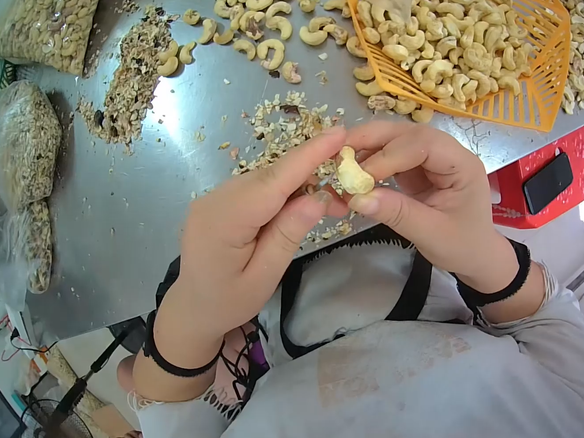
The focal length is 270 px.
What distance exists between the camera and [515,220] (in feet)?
1.440

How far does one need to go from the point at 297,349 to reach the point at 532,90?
383 millimetres

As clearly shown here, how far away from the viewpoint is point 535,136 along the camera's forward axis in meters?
0.193

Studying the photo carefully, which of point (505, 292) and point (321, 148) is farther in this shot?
point (505, 292)

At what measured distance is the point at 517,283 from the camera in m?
0.158

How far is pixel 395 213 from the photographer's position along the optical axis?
12.9 centimetres

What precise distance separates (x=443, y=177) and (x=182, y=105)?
9.65 inches

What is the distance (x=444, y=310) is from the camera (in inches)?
10.64

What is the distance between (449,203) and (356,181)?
0.172 ft

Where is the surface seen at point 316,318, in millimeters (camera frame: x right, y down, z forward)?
(25, 109, 283)

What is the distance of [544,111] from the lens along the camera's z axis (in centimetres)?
14.6

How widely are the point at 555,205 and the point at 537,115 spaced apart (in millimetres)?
445

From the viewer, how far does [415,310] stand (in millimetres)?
255

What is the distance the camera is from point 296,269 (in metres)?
0.365

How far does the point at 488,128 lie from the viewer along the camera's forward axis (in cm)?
20.2

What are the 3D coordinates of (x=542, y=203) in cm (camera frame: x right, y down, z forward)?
(50.6, -2.5, 37.7)

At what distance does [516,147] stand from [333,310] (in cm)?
26.5

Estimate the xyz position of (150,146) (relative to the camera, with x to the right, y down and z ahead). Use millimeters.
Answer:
(-155, -74, 257)

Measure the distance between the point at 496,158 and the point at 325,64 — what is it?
0.631ft
